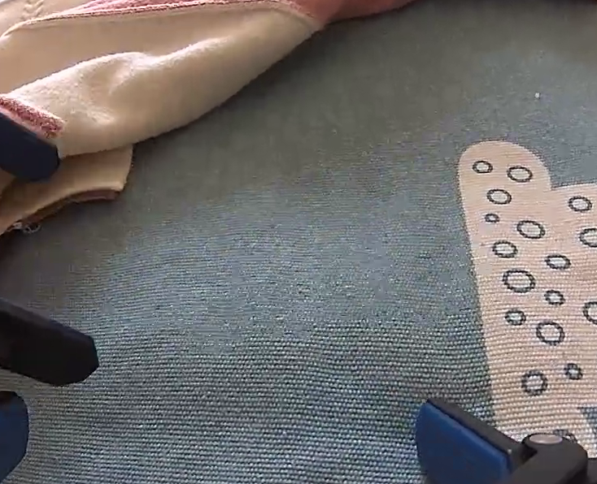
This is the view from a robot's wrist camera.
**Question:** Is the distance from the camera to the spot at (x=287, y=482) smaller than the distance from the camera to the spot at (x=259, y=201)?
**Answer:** yes

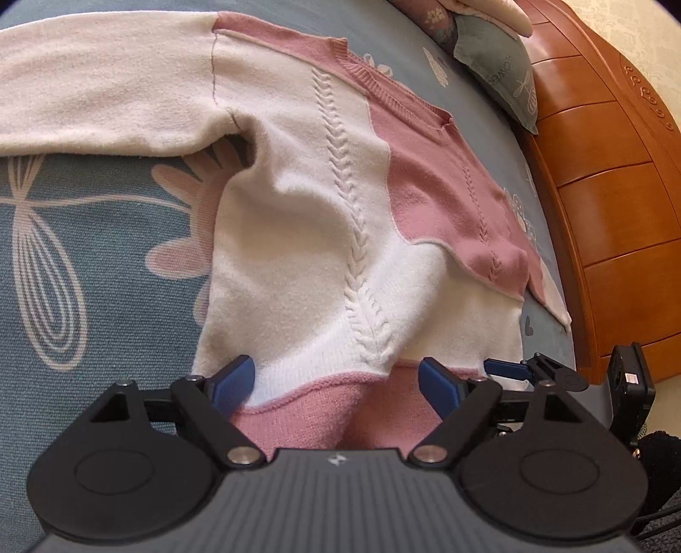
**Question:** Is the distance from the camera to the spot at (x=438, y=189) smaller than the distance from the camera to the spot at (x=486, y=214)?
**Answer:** yes

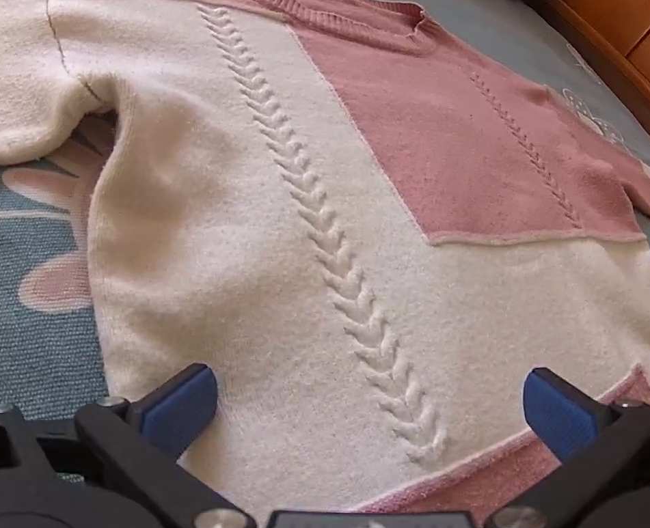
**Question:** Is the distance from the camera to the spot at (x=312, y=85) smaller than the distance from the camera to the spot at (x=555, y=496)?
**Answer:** no

